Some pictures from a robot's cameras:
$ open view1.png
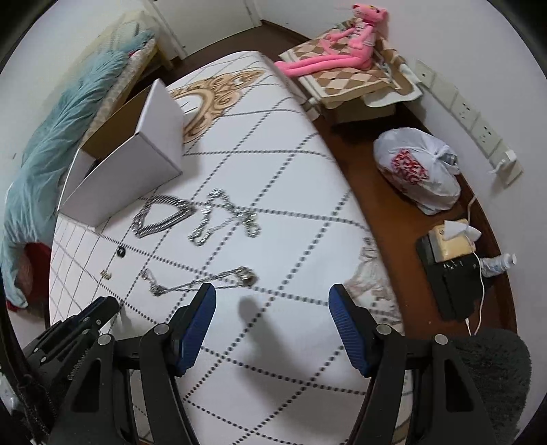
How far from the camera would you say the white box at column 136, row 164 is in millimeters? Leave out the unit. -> 168
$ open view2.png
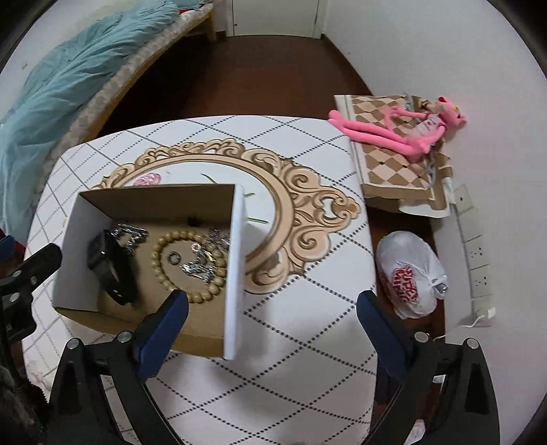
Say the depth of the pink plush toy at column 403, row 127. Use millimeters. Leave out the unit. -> 600
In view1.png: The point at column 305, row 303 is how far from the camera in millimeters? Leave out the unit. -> 132
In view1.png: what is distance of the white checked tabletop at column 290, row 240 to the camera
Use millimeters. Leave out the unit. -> 149
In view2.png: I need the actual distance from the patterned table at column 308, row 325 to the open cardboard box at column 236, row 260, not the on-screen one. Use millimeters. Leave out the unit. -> 104
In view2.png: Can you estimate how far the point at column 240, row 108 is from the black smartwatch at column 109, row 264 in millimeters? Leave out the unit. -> 1000
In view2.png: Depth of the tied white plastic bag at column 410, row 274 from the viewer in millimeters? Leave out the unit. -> 484
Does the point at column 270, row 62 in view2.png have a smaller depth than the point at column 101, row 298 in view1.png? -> No
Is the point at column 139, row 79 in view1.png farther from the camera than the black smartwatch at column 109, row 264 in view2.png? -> Yes
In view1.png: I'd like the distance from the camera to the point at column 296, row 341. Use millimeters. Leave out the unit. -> 125
